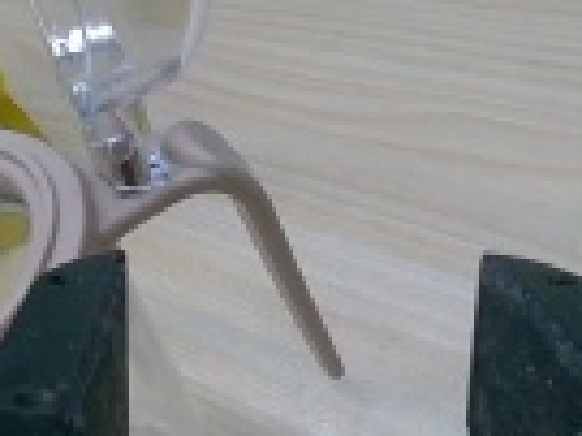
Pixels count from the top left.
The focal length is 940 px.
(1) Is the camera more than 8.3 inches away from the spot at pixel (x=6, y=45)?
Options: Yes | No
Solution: Yes
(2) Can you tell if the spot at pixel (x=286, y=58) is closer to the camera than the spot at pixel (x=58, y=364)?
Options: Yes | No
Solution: No
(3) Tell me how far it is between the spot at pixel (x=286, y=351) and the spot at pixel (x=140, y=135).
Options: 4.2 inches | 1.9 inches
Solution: 4.2 inches
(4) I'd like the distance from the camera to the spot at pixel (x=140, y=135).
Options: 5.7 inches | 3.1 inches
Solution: 5.7 inches
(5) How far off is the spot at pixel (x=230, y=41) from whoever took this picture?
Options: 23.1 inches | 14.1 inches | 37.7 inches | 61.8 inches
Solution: 14.1 inches
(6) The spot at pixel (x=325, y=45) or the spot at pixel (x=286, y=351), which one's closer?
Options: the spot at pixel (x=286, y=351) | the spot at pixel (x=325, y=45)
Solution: the spot at pixel (x=286, y=351)
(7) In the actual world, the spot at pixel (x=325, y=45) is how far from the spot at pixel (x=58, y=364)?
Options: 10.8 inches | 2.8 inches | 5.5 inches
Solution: 10.8 inches
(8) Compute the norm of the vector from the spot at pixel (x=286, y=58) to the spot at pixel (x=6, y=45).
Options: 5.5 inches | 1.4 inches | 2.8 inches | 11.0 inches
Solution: 5.5 inches
